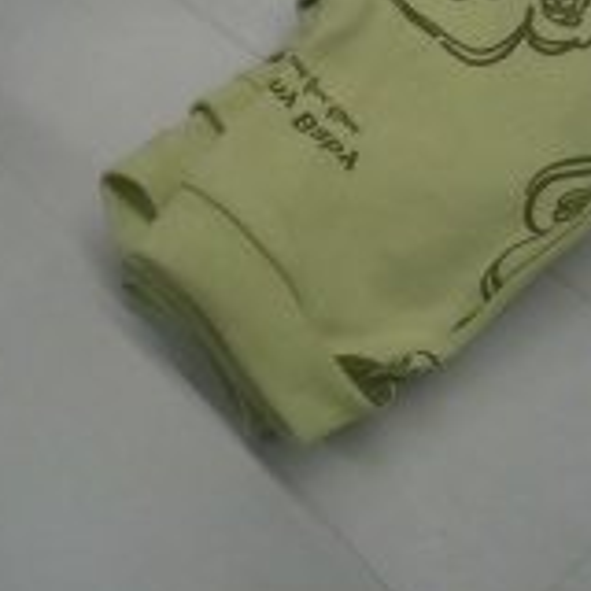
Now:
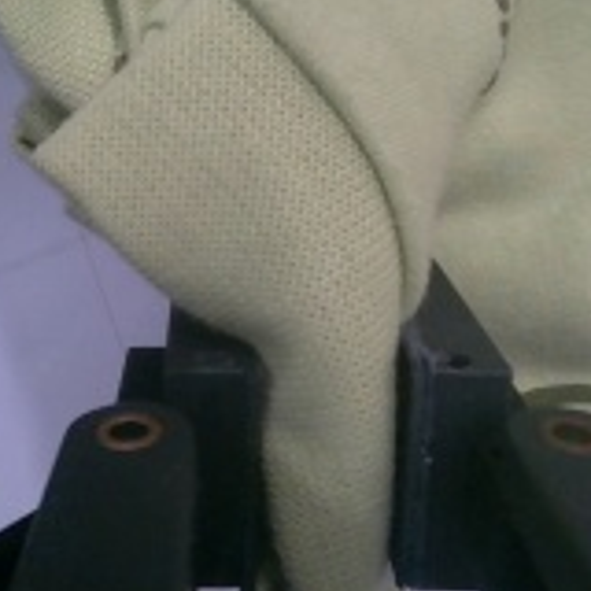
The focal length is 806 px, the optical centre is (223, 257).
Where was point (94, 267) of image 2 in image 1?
out of view
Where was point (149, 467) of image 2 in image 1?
on the gripper
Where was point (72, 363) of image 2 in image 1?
out of view
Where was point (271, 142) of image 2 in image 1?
out of view
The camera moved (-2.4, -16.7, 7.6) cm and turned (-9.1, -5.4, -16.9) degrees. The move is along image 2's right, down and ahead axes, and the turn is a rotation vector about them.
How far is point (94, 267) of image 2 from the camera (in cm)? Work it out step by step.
Same point in image 1: out of view, so can't triangulate
Estimated depth: about 23.5 cm
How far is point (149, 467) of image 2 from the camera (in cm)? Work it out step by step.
Same point in image 1: it moves with the camera, so can't triangulate
Estimated depth: about 6.7 cm
